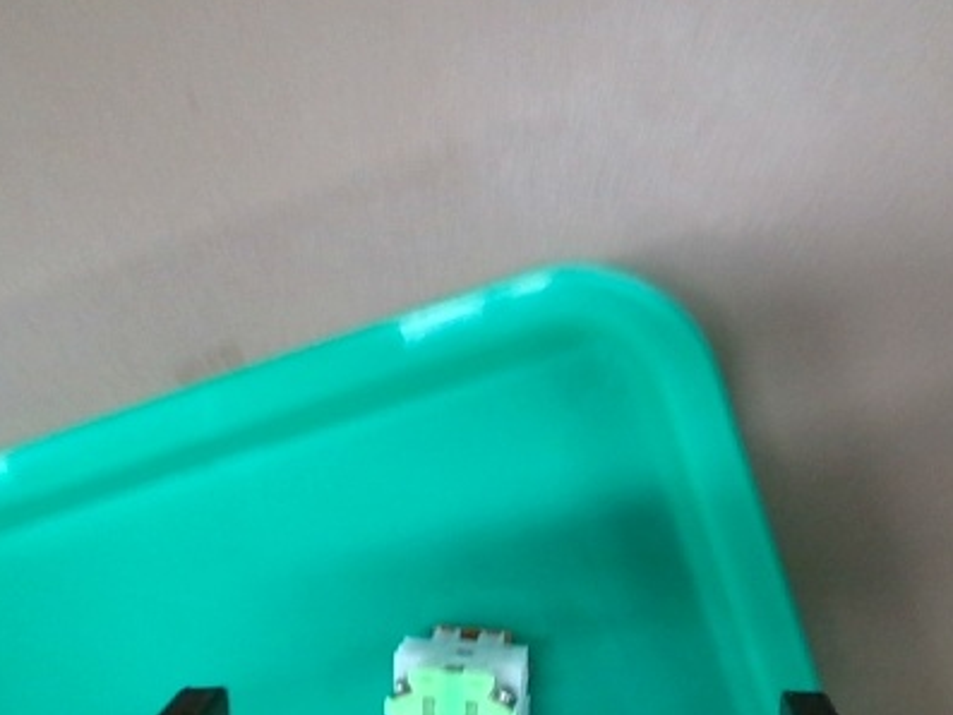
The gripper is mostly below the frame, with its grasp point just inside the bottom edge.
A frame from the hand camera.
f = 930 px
How far do I need to slide sideways to line up with the green tray near column 128, row 543 in inches? Answer: It's 5.0 inches left.
How far away along the pointing direction is the green tray near column 128, row 543 from the gripper fingertips in inches? Answer: That'd be 4.9 inches.
